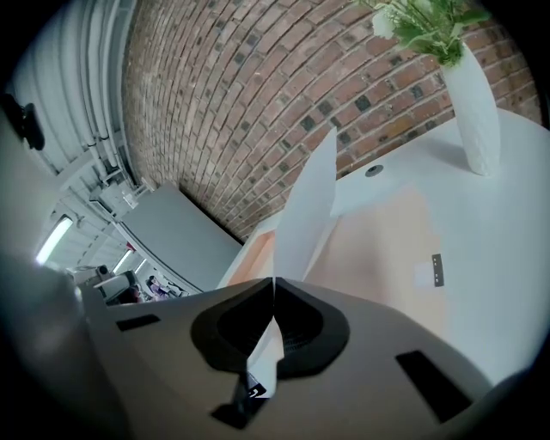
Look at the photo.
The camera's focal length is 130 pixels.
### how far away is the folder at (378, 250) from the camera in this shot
That's 7.2 in.

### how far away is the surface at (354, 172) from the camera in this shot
That's 16.5 in.

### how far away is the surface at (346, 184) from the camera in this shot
That's 15.9 in.

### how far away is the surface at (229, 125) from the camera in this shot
That's 19.1 in.

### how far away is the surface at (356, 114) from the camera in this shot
That's 12.0 in.

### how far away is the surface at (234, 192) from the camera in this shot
That's 31.0 in.

